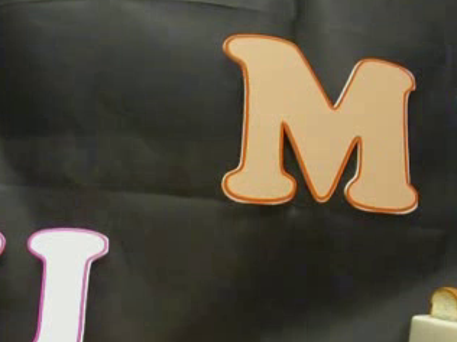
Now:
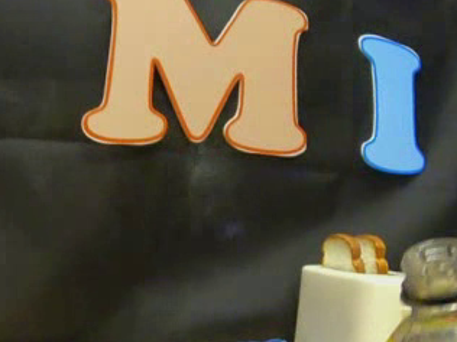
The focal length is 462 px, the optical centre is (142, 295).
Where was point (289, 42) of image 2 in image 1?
[400, 103]
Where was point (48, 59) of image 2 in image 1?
[187, 121]
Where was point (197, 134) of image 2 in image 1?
[322, 195]
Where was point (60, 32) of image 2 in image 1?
[196, 94]
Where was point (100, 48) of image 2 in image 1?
[235, 112]
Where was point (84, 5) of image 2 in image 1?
[217, 68]
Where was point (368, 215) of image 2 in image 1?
out of view
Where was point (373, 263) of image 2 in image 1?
out of view
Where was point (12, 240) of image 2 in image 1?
[156, 285]
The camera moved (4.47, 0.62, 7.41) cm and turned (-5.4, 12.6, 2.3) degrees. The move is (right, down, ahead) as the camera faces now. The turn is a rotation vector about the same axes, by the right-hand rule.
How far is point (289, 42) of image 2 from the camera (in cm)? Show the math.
In image 1: (400, 103)
Lens distortion: too large to triangulate
Estimated depth: about 62.6 cm
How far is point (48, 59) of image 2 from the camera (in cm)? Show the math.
In image 1: (187, 121)
Lens distortion: too large to triangulate
Estimated depth: about 56.9 cm
